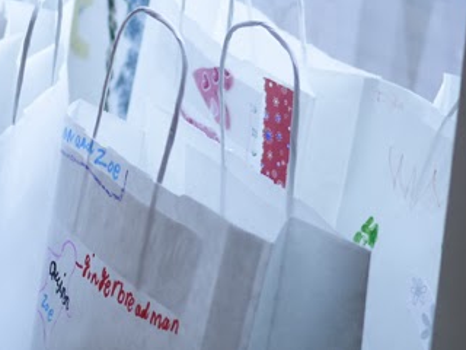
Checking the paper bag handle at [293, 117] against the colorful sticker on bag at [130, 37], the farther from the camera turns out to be the colorful sticker on bag.
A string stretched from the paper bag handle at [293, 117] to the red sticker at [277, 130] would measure 0.15 metres.
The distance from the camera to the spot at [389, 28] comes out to 1.46 metres.
